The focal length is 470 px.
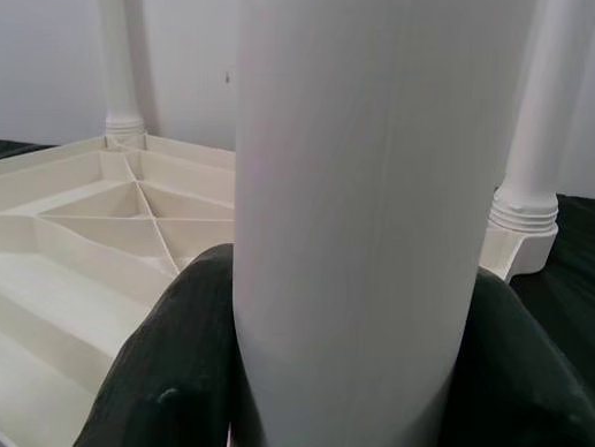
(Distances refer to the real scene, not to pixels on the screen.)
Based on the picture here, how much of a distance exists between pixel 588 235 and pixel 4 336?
0.450 meters

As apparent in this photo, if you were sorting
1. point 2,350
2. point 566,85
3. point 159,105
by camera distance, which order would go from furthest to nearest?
point 159,105, point 566,85, point 2,350

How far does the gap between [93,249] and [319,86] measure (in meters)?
0.329

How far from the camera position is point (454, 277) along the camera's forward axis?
0.190 ft

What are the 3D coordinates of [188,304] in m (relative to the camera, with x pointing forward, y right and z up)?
(0.063, -0.015, -0.011)

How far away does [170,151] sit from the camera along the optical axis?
1.937 ft

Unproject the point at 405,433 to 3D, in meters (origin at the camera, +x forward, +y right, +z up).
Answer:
(0.062, 0.014, -0.028)

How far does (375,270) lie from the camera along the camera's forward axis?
0.178 feet

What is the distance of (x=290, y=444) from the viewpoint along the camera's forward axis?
6.2cm

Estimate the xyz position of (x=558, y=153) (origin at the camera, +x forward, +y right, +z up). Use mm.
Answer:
(357, 199, 53)

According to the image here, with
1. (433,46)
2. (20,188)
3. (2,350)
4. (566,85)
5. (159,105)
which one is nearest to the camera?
(433,46)

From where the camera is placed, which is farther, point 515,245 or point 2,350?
point 515,245

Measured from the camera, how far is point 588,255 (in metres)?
0.375

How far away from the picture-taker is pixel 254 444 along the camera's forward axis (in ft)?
0.211

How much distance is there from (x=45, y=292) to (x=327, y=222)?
321 mm

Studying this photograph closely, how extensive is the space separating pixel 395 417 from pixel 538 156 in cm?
34.8

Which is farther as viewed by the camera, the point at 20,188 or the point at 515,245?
the point at 20,188

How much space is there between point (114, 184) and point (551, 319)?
468mm

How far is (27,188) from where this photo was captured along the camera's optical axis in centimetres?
49.6

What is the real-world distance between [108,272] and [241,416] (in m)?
0.297

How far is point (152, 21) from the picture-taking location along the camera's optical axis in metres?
0.599

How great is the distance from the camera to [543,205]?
36.1 centimetres
